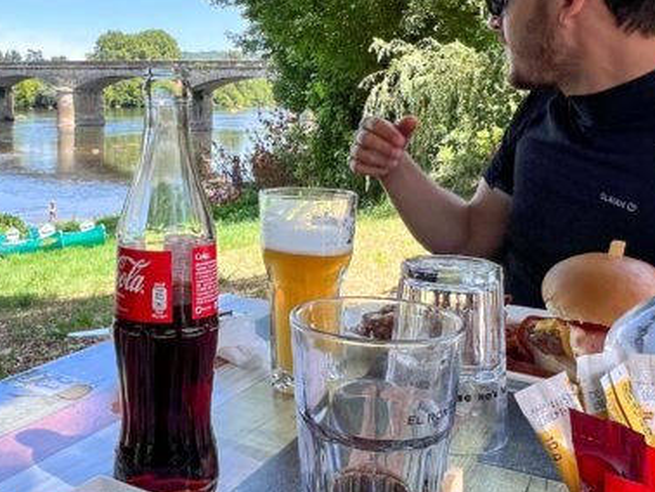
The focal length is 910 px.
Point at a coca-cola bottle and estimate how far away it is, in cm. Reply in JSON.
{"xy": [165, 309], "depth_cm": 43.0}
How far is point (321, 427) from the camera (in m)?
0.38
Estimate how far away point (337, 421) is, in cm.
37.7
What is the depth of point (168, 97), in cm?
46.1
